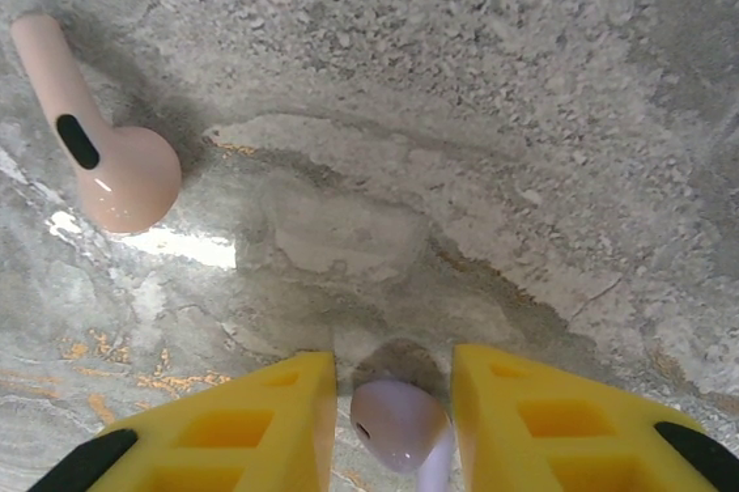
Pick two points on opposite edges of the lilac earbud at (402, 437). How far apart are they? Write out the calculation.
Actual size ~ 1.5 cm
Edges: (383, 465), (433, 396)
Size in pixels = sqrt((433 - 383)**2 + (465 - 396)**2) = 85 px
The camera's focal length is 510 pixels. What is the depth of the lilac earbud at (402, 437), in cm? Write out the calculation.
Depth = focal length * actual size / size in pixels = 510 * 1.5 / 85 = 9.0 cm
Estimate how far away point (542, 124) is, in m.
0.08
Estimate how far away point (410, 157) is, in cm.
8.0
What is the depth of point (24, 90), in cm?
7.7
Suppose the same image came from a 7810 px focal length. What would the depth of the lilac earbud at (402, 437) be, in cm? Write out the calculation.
Depth = focal length * actual size / size in pixels = 7810 * 1.5 / 85 = 137.8 cm
